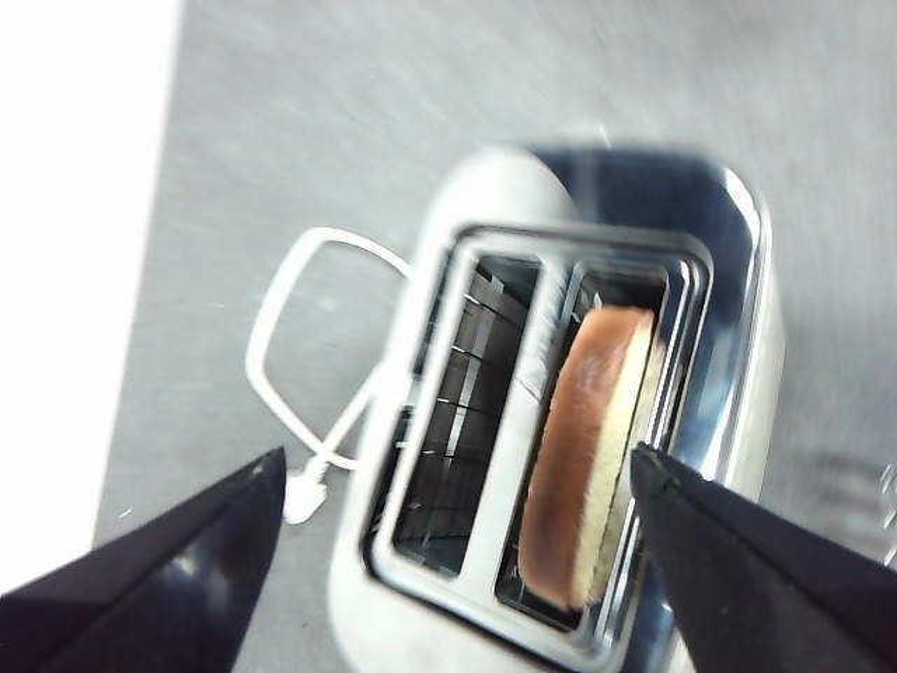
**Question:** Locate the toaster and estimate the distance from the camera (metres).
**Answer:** x=422, y=379, 0.29 metres

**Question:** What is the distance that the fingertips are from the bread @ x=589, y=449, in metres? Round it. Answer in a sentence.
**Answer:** Distance is 0.11 metres.

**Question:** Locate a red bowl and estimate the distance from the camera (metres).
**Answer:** I don't see the red bowl anywhere in the frame.

